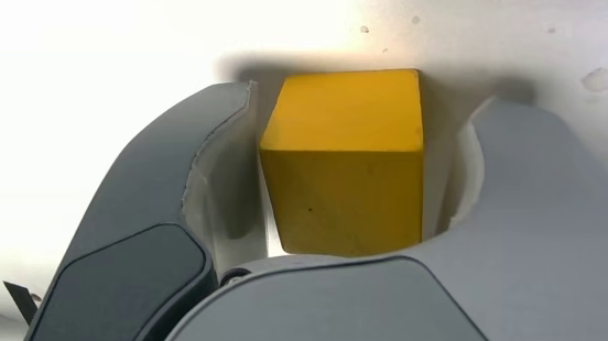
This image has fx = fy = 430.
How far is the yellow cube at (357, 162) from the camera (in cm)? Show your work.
Physical span ≈ 3.9 cm
Opposite edges: (263, 167), (423, 160)
Span in the image = √((423 - 263)² + (167 - 160)²) = 160 px
Distance from the camera = focal length × physical span / span in the image = 430 × 3.9 / 160 = 10.5 cm
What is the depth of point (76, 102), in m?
0.17
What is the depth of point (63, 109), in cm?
17.9
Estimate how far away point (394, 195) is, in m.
0.10
